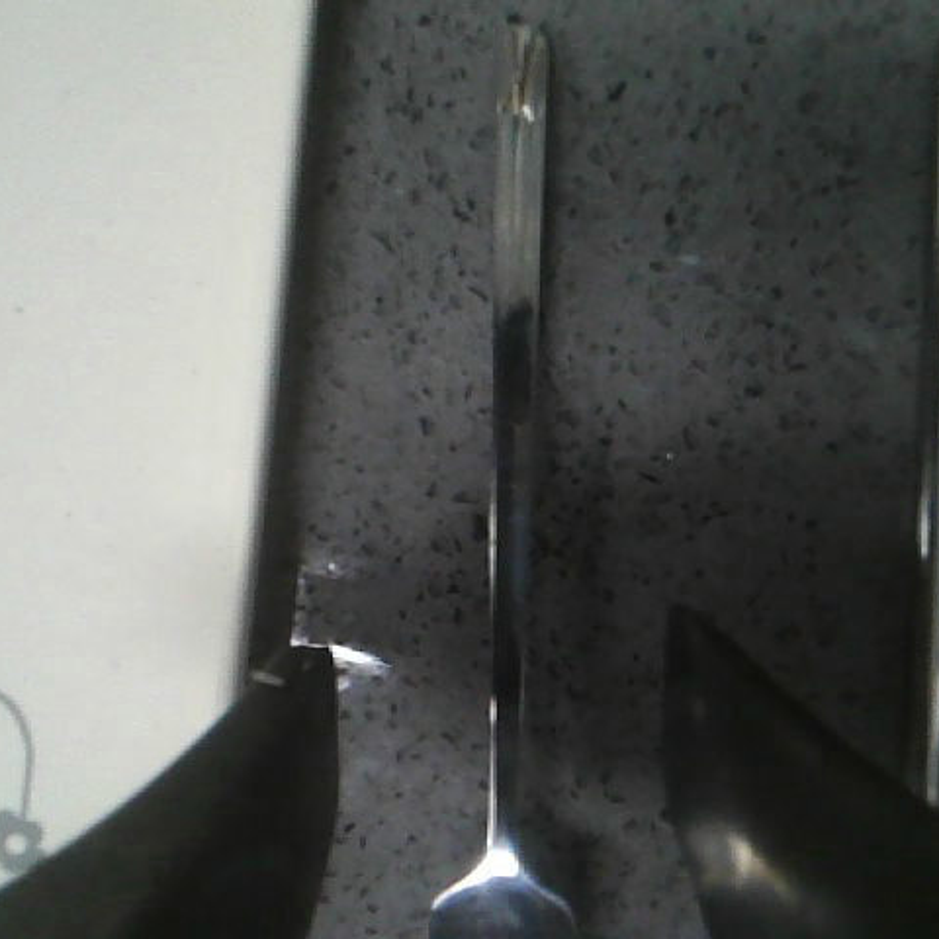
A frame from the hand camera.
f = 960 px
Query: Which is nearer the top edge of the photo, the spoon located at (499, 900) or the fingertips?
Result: the fingertips
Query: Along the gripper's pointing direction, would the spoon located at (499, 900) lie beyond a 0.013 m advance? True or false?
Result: true
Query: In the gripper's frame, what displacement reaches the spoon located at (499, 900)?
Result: left 0.001 m / down 0.063 m / forward 0.033 m
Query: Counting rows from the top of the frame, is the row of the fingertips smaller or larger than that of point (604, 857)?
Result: smaller
